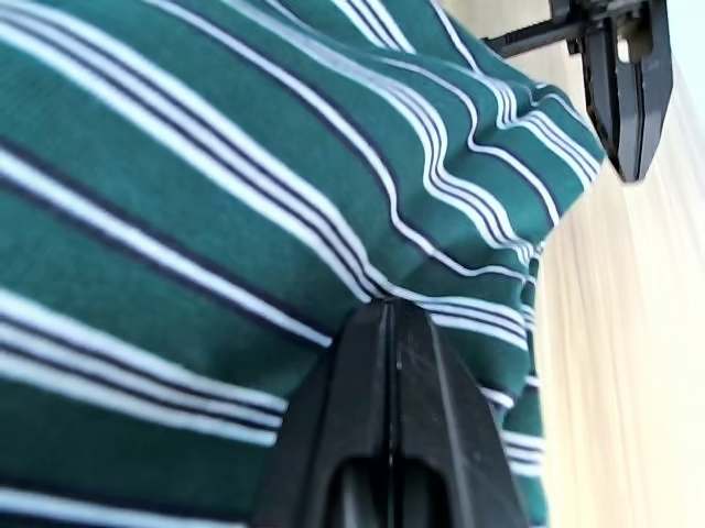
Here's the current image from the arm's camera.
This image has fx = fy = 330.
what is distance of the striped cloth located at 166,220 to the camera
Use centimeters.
I'd say 7.4 cm.
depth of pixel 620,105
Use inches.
5.5 in, roughly.
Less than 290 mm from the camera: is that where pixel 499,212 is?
yes
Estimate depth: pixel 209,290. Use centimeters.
Around 7.4 cm.
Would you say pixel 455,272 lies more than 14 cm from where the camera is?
no
